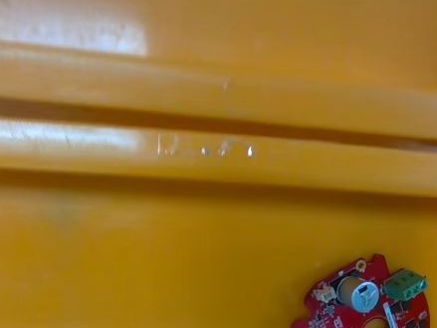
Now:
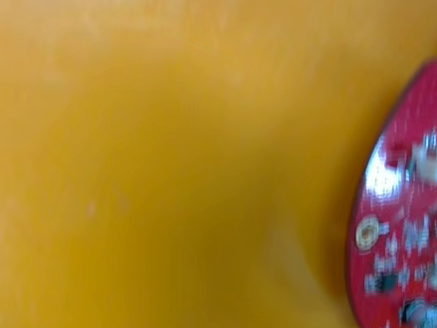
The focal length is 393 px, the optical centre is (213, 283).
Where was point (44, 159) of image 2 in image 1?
out of view
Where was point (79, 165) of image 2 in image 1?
out of view
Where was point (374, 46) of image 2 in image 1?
[277, 312]
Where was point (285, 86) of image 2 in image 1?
out of view
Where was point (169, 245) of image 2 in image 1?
out of view
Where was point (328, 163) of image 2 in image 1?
out of view
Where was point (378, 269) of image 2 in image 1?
out of view
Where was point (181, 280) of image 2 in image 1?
out of view
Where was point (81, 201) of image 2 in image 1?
out of view
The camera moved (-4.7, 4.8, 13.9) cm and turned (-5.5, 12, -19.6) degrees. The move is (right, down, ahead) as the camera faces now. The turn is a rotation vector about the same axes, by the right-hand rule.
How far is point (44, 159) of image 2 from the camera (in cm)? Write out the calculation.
In image 1: out of view, so can't triangulate
Depth by eye: about 8.1 cm
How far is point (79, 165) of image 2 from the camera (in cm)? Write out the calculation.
In image 1: out of view, so can't triangulate
Depth by eye: about 8.2 cm
